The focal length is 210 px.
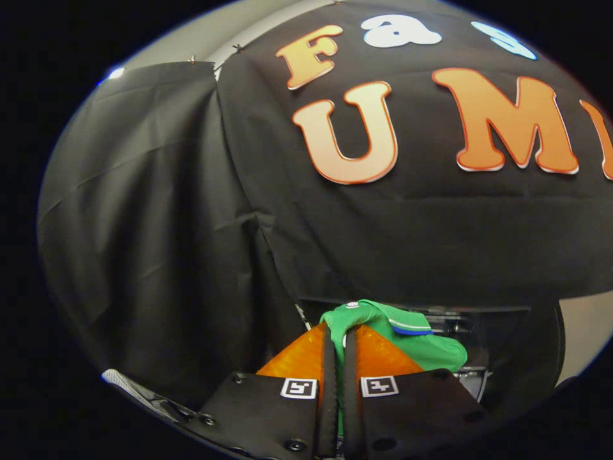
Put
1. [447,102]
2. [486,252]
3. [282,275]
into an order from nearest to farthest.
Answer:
[447,102], [486,252], [282,275]

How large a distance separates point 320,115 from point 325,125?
4.3 cm

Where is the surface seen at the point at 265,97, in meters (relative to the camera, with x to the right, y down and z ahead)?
(-0.174, -0.547, 0.584)

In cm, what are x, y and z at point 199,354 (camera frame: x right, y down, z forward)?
(-42.3, 50.9, 53.2)

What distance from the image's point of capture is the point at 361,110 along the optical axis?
1.444 feet

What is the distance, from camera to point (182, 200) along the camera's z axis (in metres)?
0.574

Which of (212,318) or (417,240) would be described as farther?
(212,318)

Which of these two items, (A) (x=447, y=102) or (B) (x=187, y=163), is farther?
(B) (x=187, y=163)

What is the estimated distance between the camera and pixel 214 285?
25.33 inches

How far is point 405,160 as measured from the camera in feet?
1.436

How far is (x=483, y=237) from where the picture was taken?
15.09 inches

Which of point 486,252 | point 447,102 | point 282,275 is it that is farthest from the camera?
point 282,275

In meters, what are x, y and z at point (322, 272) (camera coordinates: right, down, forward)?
(0.062, 0.193, 0.800)

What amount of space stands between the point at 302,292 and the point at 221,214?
0.478 metres

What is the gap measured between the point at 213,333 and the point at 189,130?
837 mm

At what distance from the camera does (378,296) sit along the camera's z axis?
27.23 inches

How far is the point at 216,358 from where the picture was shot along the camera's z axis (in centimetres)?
58.0

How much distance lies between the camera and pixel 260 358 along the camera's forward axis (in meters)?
0.725

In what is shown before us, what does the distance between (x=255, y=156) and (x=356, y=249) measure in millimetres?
510

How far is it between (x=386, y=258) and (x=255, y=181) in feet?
1.751

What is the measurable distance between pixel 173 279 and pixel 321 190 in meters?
0.581

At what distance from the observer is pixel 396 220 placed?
20.88 inches

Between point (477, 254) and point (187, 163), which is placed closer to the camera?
point (477, 254)
